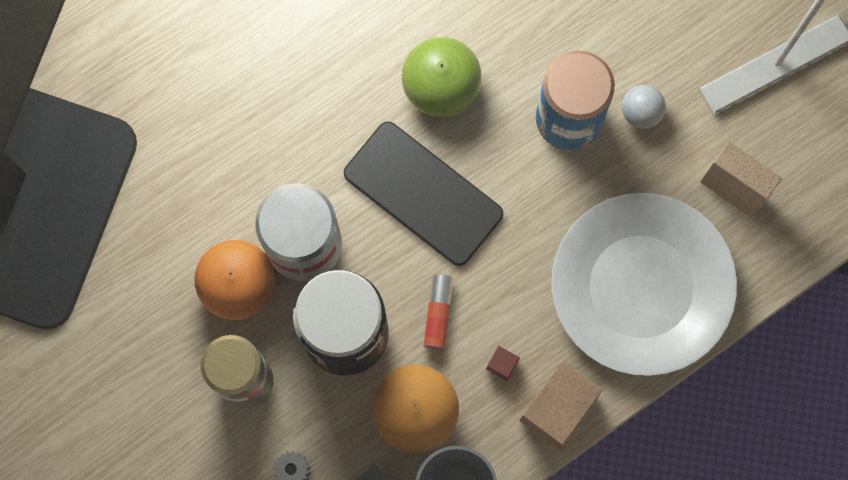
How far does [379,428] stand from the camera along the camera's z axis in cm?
155.3

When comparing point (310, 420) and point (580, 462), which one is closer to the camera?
point (310, 420)

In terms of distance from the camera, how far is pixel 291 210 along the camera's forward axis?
1.533 meters

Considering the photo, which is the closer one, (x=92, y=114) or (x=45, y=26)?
(x=45, y=26)

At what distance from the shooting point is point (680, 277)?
1627 mm

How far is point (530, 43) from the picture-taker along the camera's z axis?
1.677 metres

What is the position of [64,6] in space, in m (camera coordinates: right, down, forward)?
(-0.361, -0.234, 1.687)

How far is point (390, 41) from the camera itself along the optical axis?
1678mm

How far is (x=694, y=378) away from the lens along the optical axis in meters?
2.346

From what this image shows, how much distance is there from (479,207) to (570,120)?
145 millimetres

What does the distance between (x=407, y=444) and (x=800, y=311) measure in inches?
38.90

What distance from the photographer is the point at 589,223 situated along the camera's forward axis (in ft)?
5.322

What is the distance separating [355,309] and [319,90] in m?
0.280

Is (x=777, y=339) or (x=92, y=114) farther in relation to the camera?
(x=777, y=339)

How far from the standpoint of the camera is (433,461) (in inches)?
60.13

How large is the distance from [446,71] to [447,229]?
154 millimetres

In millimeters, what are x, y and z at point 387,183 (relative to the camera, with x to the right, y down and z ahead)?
(-36, -55, 1642)
